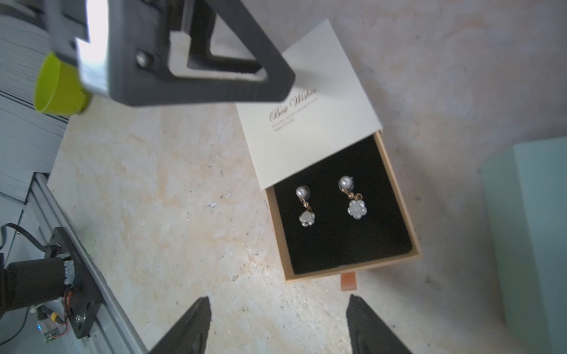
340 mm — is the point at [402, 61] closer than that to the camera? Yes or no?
Yes

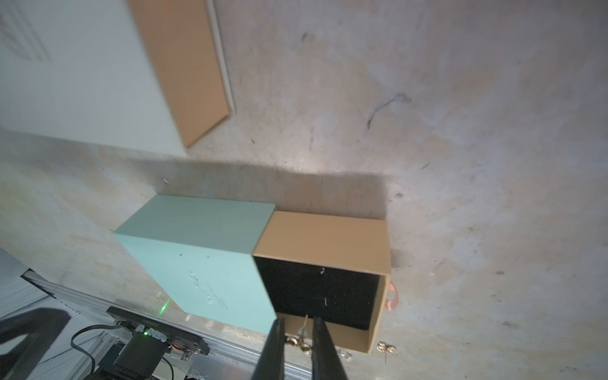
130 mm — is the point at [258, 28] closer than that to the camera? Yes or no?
Yes

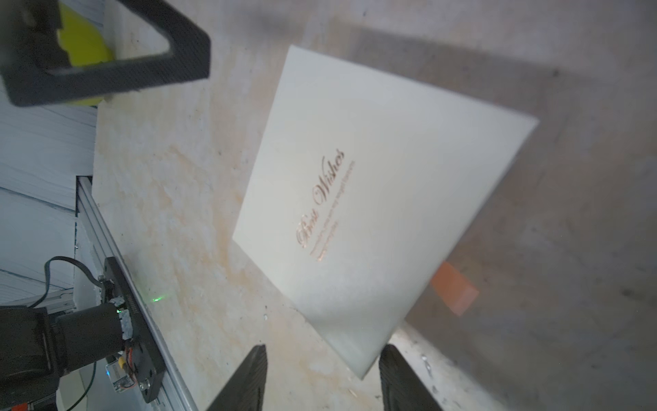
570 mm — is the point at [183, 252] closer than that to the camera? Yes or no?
Yes

